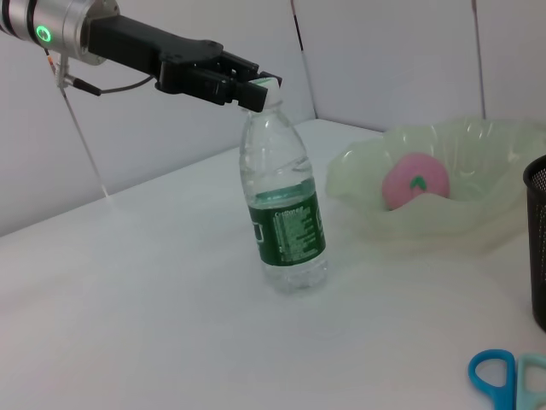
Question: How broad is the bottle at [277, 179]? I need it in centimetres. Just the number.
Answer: 6

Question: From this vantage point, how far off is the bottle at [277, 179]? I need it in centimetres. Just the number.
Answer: 42

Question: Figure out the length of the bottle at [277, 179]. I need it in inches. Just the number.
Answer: 7

